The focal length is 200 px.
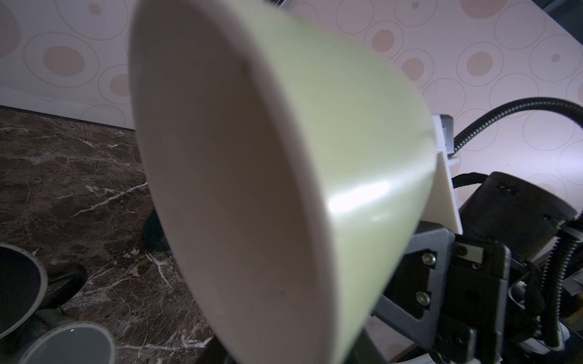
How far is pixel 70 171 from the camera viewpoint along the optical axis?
355 mm

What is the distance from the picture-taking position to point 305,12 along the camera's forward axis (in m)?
0.612

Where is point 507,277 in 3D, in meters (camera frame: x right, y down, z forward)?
(0.123, 0.050, 0.114)

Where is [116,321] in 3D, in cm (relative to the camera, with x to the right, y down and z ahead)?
(-22.4, 17.0, 26.5)

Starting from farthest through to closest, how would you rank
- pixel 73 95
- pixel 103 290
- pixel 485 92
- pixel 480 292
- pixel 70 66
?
pixel 485 92
pixel 73 95
pixel 70 66
pixel 103 290
pixel 480 292

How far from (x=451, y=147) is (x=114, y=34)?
23.67 inches

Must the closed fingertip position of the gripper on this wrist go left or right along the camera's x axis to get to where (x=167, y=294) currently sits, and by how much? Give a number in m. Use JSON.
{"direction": "left", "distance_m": 0.198}

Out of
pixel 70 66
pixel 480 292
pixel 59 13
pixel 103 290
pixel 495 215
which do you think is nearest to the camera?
pixel 480 292

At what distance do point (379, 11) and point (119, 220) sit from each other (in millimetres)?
777

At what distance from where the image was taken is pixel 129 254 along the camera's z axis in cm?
33.4

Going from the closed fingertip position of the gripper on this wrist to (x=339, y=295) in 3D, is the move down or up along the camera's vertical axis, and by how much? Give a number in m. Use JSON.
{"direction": "up", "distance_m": 0.024}

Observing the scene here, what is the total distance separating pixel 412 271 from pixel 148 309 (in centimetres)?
35.5

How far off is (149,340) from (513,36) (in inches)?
37.50

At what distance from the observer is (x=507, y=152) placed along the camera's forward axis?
531 mm

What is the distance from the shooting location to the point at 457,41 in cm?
53.4

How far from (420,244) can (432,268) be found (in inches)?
0.68

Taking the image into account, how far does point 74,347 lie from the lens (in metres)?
0.153

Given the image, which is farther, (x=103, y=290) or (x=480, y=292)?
(x=103, y=290)

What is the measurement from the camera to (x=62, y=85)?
1.350 feet

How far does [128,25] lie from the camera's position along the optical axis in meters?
0.418

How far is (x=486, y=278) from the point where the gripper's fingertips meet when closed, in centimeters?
11.5

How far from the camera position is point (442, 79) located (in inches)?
21.56

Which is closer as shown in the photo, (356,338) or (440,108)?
(356,338)

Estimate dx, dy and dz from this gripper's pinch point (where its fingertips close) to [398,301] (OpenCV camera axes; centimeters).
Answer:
(6.9, 1.9, 3.2)

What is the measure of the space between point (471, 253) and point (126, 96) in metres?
0.704

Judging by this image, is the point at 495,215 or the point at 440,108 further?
the point at 440,108

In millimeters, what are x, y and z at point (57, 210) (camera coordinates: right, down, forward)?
(-341, 39, 300)
